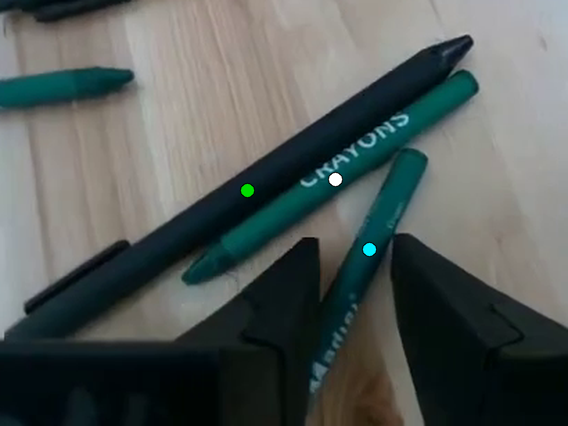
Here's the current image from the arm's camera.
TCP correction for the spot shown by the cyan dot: Right 2 millimeters, up 3 millimeters
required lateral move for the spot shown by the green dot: Left
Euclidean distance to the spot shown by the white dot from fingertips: 20 millimeters
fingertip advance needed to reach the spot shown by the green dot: 7 millimeters
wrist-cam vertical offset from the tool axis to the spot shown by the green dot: Up 15 millimeters
